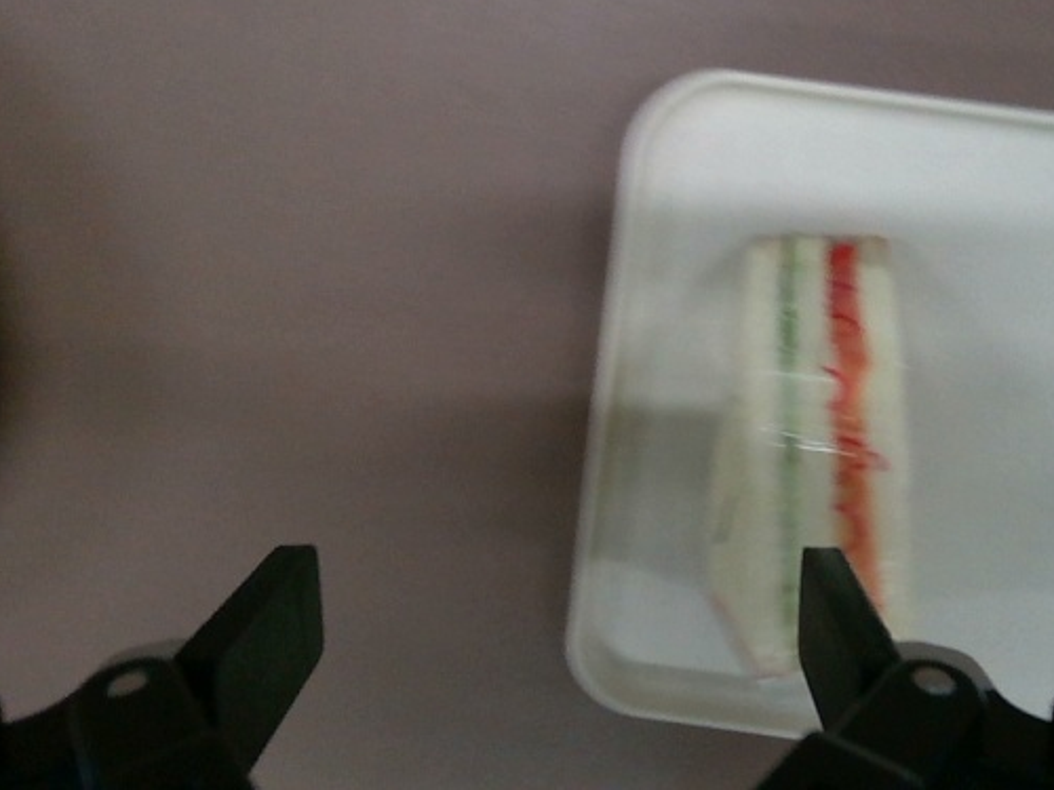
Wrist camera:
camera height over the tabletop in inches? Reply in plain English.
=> It's 11.8 in up.
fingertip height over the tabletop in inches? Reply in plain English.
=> I'd estimate 6.1 in.
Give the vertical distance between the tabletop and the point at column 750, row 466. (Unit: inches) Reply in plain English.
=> Its height is 2.6 in.
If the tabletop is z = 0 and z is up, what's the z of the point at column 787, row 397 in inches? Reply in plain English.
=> Its height is 2.0 in.
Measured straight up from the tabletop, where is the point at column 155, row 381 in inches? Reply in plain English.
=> Its height is 0.0 in.
